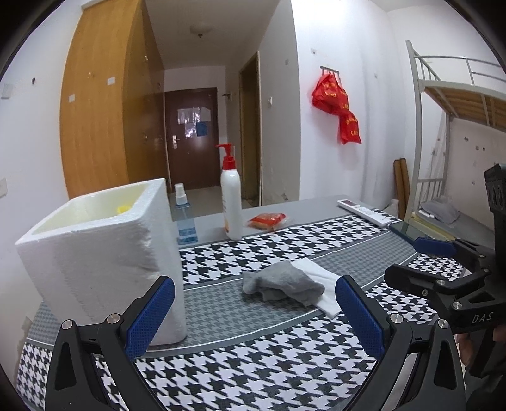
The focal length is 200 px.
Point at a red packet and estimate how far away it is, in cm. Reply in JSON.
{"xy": [267, 219], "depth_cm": 45.6}
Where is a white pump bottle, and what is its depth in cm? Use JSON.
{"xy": [230, 202], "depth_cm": 37.9}
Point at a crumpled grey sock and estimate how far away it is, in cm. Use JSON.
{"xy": [281, 283], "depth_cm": 23.2}
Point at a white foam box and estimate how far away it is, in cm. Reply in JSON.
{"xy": [101, 262], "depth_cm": 12.3}
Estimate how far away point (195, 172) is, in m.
3.66
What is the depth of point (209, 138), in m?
3.48
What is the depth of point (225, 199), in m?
0.38
